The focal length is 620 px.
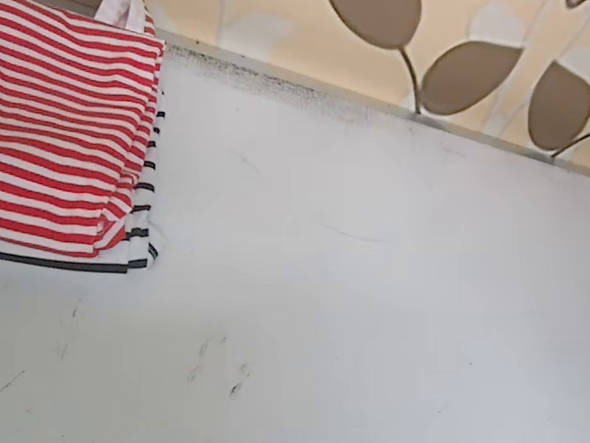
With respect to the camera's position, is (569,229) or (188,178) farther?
(569,229)

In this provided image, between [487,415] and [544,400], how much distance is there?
5.3 cm

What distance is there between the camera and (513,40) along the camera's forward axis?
21.17 inches

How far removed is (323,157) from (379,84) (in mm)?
126

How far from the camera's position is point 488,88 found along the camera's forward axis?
57.6 centimetres

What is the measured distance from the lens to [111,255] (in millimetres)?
380

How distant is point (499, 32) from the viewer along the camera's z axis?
20.99 inches

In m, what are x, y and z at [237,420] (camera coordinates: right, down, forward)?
(-0.029, 0.105, 0.353)

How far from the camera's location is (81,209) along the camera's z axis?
14.52 inches

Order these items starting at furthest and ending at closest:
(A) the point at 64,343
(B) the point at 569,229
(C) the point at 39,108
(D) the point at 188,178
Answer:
(B) the point at 569,229
(D) the point at 188,178
(C) the point at 39,108
(A) the point at 64,343

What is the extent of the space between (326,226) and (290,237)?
1.23 inches

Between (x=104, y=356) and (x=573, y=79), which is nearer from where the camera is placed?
(x=104, y=356)

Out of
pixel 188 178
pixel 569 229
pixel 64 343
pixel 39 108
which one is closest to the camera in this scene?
pixel 64 343

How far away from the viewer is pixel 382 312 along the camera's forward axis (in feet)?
1.389

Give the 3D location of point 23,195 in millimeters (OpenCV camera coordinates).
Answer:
(-142, -12, 366)

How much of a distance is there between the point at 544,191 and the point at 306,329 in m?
0.293

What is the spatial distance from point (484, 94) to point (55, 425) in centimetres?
44.6

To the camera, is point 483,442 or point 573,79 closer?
point 483,442

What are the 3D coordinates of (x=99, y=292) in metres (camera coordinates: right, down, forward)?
(-0.108, 0.039, 0.380)

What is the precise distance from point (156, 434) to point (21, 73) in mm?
221

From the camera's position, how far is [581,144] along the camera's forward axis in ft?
2.017

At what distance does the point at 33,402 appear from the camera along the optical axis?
335 mm

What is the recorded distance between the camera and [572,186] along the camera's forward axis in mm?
577
